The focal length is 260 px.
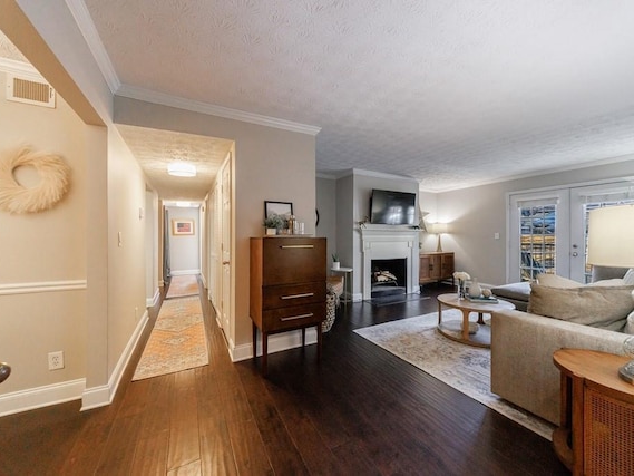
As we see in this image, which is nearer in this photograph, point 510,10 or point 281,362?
point 510,10

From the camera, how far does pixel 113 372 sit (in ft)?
6.65

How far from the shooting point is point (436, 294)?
5.28 m

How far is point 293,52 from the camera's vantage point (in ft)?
5.68

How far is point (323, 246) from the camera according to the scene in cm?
249

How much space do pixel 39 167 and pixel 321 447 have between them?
8.46 feet

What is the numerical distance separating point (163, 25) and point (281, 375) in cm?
261

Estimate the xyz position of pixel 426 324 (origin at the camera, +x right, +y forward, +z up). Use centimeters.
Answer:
(147, 343, -117)

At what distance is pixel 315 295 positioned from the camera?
2.48m

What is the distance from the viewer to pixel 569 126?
284cm

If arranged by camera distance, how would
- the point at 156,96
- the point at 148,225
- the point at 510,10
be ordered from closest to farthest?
the point at 510,10 < the point at 156,96 < the point at 148,225

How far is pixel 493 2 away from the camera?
1.34 meters

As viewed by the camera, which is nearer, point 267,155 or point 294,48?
point 294,48

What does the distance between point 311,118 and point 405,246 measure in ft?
12.0

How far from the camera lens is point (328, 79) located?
2032 mm

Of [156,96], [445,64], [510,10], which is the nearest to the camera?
[510,10]

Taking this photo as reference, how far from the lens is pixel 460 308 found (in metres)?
2.81

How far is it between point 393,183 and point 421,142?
6.36ft

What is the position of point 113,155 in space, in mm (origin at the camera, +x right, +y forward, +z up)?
(-1613, 2086, 653)

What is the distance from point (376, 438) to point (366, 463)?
19cm

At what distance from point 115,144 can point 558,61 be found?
11.2 ft

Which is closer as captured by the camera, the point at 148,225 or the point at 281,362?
the point at 281,362

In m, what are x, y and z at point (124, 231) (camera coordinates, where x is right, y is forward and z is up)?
(-1.77, 2.43, 0.06)
